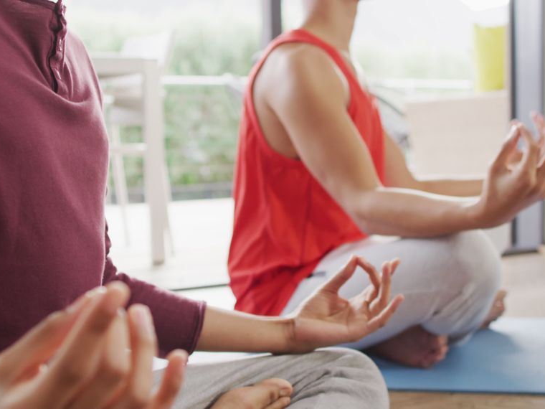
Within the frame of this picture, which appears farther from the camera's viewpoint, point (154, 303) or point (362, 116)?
point (362, 116)

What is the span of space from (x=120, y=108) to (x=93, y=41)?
2.03 metres

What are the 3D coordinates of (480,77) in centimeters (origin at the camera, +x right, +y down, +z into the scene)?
(94, -58, 331)

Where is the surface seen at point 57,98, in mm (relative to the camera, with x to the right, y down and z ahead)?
(-201, -99, 674)

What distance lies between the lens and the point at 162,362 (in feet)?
5.14

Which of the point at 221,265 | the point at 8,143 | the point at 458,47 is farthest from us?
the point at 458,47

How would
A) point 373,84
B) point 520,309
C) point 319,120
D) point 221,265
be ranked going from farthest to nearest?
point 373,84 → point 221,265 → point 520,309 → point 319,120

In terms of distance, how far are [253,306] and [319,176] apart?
0.30 metres

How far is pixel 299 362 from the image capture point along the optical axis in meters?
0.89

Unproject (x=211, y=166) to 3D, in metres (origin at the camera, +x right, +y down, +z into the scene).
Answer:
(-0.48, -0.30, 5.63)

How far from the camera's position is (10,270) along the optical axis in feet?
2.07

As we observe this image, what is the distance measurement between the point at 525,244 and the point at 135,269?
1673mm

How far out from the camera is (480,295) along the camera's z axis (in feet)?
4.61

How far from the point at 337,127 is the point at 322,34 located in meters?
0.30

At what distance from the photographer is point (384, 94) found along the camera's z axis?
412 centimetres

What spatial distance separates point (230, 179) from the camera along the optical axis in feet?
18.8

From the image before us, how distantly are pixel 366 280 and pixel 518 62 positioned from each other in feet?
7.00

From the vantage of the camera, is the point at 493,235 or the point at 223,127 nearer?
the point at 493,235

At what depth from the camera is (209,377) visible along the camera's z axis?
2.84 feet

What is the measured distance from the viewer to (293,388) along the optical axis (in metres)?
0.87

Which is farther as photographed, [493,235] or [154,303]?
[493,235]

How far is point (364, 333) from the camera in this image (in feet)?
2.98

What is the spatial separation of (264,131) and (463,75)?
441 centimetres
